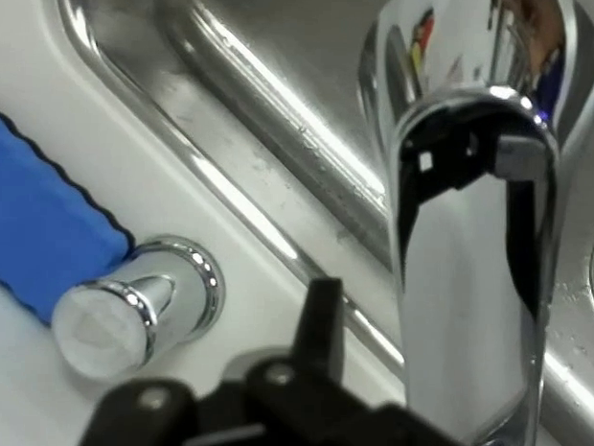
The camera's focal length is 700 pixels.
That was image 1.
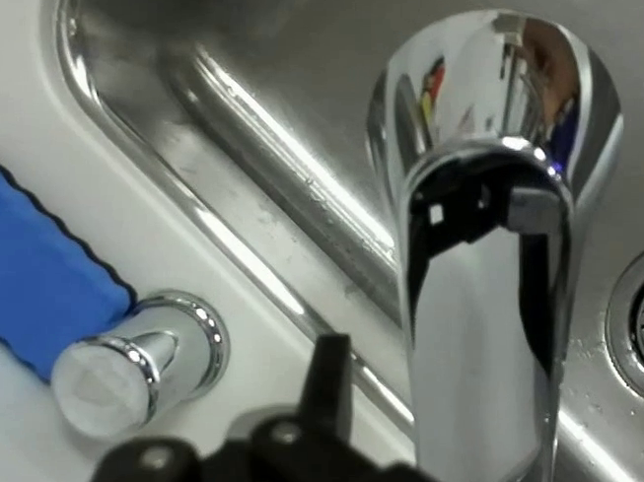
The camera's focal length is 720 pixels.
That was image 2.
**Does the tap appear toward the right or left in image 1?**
right

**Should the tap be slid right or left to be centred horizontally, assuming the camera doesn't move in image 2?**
left

